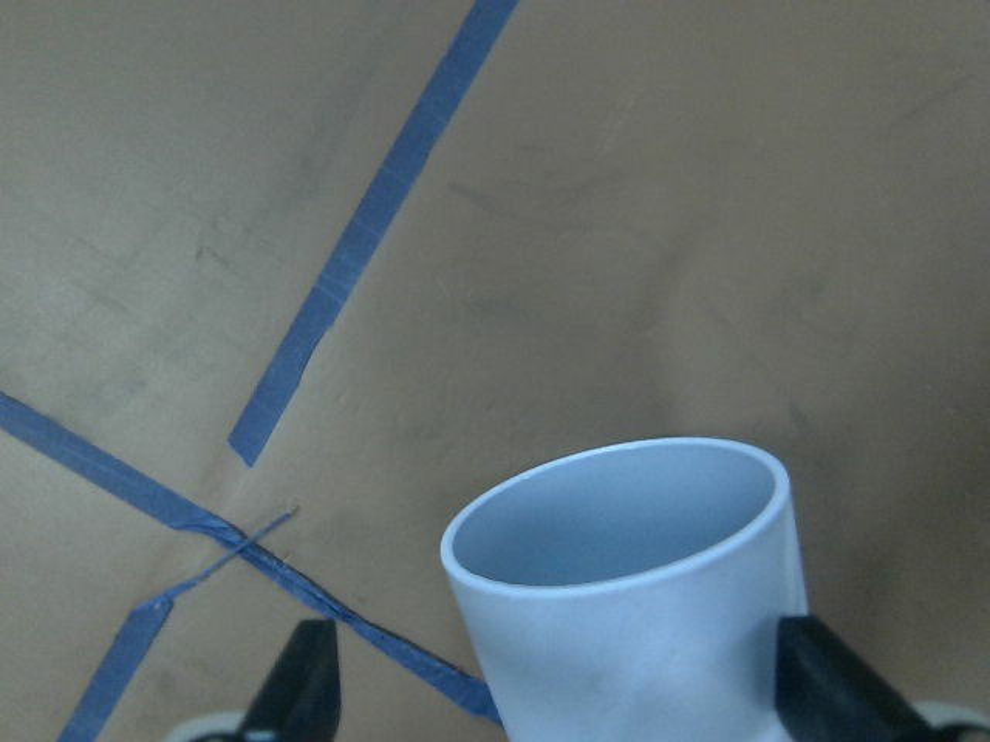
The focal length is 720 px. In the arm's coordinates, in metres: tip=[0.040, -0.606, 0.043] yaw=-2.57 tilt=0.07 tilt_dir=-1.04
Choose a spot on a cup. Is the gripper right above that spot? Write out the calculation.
Cup: at (634, 544)
Spot straight below the gripper: (551, 631)
Error right in the picture ~ 0.026 m
Error up in the picture ~ 0.008 m
Picture right, in the arm's axes = (cos(yaw), sin(yaw)) = (cos(-2.57), sin(-2.57)) = (-0.841, -0.541)
Picture up, in the arm's axes = (-sin(yaw), cos(yaw)) = (0.541, -0.841)
Move = error right * picture right + error up * picture up = 0.026 * (-0.841, -0.541) + 0.008 * (0.541, -0.841) = (-0.018, -0.021) m
Goal = tip + move = (0.040, -0.606) + (-0.018, -0.021) = (0.022, -0.627) m
Length of the move = sqrt((-0.018)**2 + (-0.021)**2) = 0.028 m
Lined up (within 0.02 m)? 0.028 >= 0.02, so no
